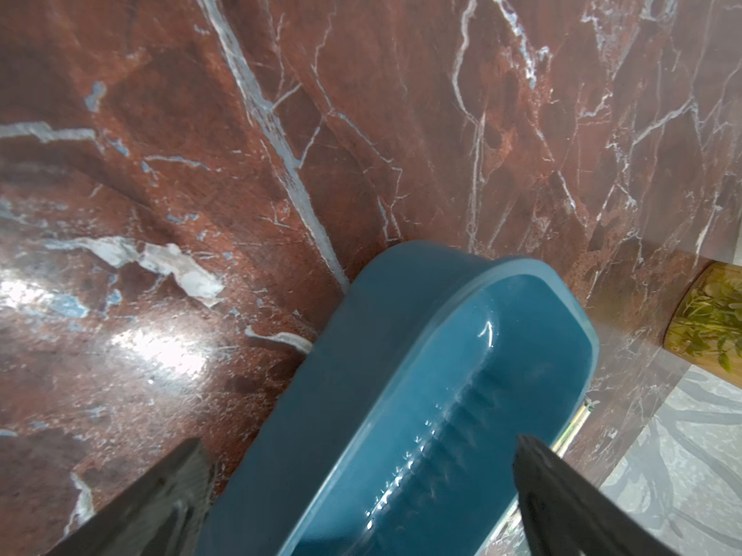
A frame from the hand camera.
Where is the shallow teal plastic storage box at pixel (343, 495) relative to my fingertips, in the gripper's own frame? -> left 0.010 meters; down 0.135 meters; forward 0.066 meters
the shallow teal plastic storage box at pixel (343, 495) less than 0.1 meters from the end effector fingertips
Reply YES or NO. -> NO
